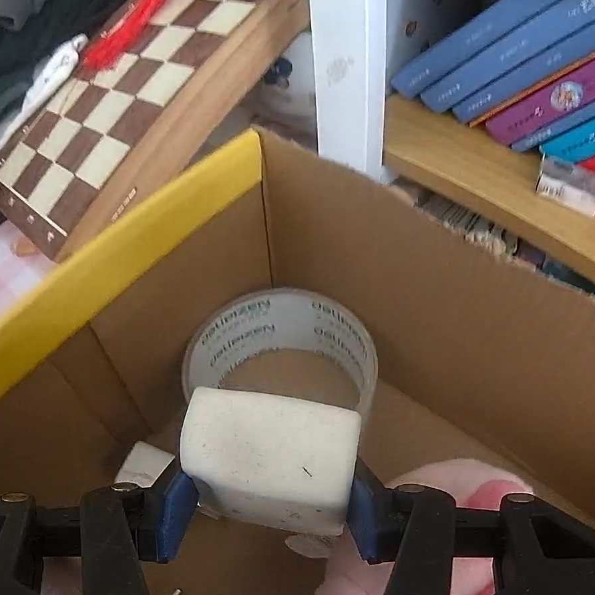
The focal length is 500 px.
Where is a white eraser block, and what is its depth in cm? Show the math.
Pixel: (265, 459)
Endpoints: (180, 444), (352, 475)
Size in the image = √((352 − 180)² + (475 − 444)²) = 175 px
Physical size ≈ 4.5 cm
Distance = focal length × physical size / size in the image = 500 × 4.5 / 175 = 12.9 cm
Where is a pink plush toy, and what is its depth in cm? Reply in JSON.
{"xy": [476, 486], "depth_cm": 13.1}
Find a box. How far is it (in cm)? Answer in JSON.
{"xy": [502, 365], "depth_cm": 17.2}
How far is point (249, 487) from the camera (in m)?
0.121
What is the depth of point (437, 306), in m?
0.178
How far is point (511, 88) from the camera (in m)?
0.264
